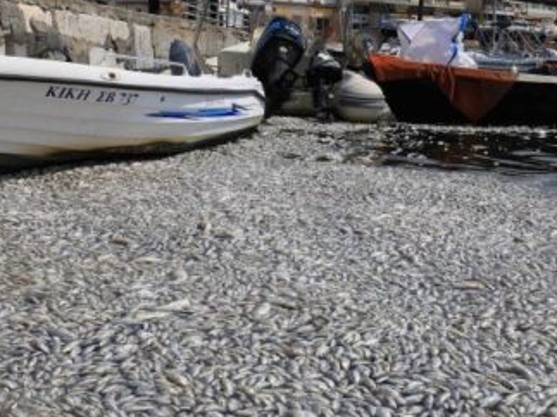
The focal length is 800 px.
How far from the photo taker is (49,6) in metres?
13.8

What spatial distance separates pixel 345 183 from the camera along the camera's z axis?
34.9 ft

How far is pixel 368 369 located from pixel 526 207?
18.9ft

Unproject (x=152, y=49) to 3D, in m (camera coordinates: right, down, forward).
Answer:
(-2.98, -3.78, 18.54)

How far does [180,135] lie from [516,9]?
6986cm

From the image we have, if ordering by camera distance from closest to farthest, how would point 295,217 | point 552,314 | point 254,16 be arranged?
point 552,314 → point 295,217 → point 254,16

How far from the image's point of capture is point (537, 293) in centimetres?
626

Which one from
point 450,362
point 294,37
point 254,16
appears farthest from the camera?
point 254,16

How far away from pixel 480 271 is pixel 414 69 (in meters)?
12.1

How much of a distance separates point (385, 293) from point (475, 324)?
797mm

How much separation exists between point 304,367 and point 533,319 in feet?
6.32

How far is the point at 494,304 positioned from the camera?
234 inches

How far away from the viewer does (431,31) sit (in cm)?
1891

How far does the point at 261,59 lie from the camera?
18.3 meters

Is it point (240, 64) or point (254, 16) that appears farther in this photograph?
point (254, 16)

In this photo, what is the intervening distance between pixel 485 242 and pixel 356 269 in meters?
1.83

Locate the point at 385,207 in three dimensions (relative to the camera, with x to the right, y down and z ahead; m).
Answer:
(1.22, -0.02, 9.17)

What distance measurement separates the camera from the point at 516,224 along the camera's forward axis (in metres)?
8.74

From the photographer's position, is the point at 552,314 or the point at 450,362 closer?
the point at 450,362

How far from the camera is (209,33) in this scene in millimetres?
23281

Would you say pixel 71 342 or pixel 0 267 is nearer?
pixel 71 342

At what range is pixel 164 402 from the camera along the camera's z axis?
4.12 meters

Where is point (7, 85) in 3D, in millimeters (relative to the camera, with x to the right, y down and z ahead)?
(-3157, -1441, 9152)
